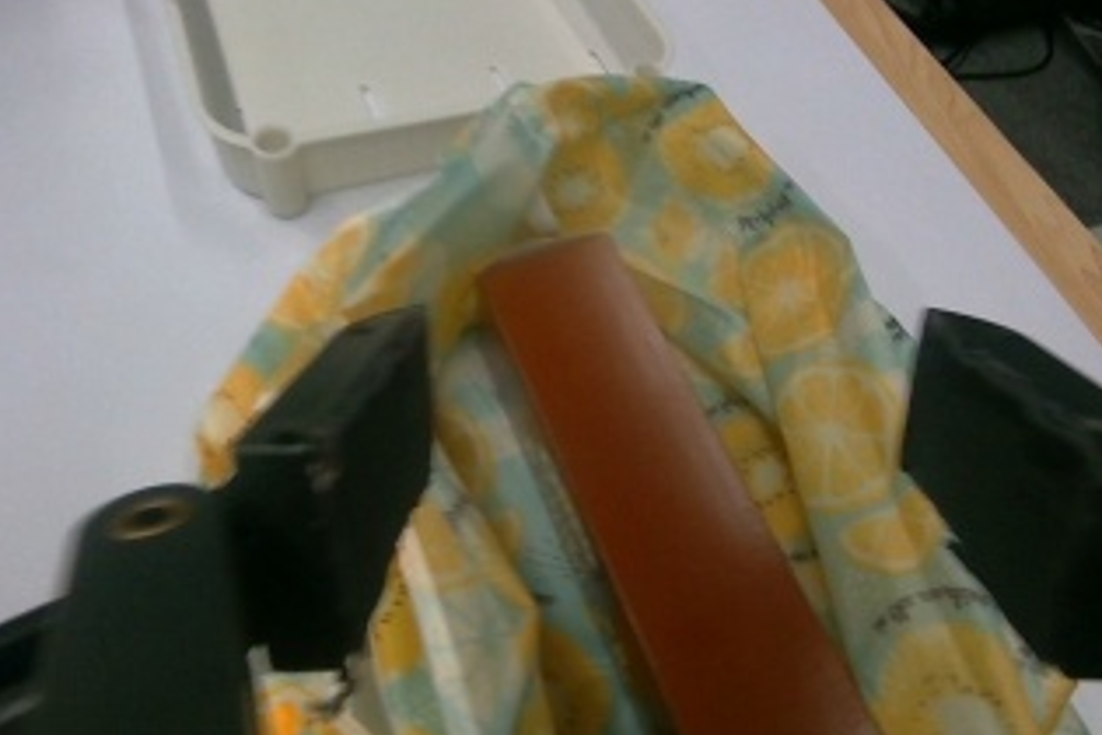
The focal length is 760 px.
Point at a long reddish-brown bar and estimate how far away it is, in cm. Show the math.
Position in the image: (666, 498)
Opposite edges: (599, 548), (738, 481)
Size in the image = √((738 − 599)² + (548 − 481)²) = 154 px
Actual size ≈ 4.6 cm
Distance = focal length × actual size / size in the image = 760 × 4.6 / 154 = 22.7 cm
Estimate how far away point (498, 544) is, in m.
0.24
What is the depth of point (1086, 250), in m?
0.43
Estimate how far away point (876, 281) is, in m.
0.36
